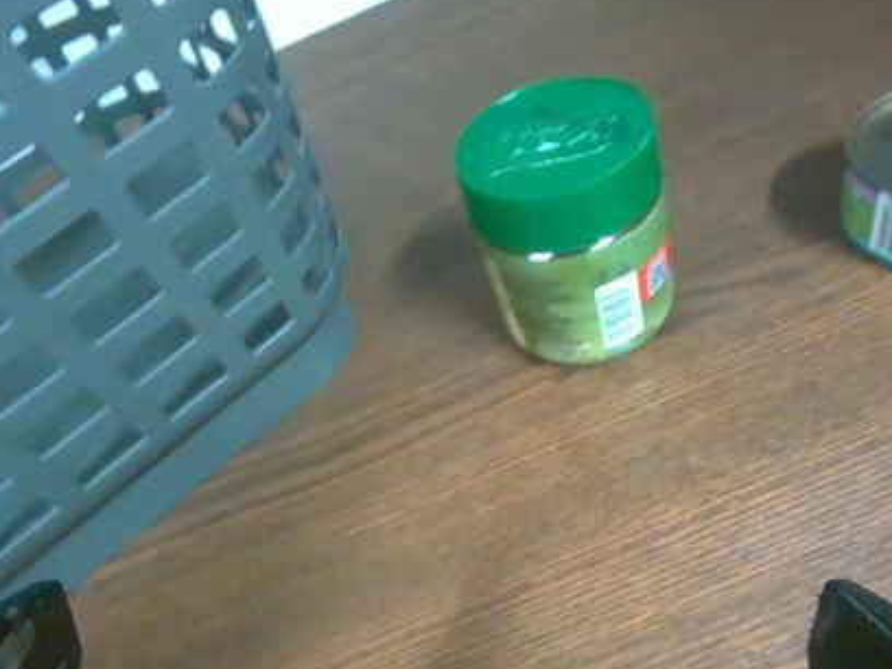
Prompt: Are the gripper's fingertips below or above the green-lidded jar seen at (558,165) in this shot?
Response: below

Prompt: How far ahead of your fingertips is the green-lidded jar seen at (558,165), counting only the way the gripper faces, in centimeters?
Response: approx. 15.4 cm

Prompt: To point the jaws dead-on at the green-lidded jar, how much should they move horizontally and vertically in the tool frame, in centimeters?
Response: right 3.3 cm, then up 3.4 cm

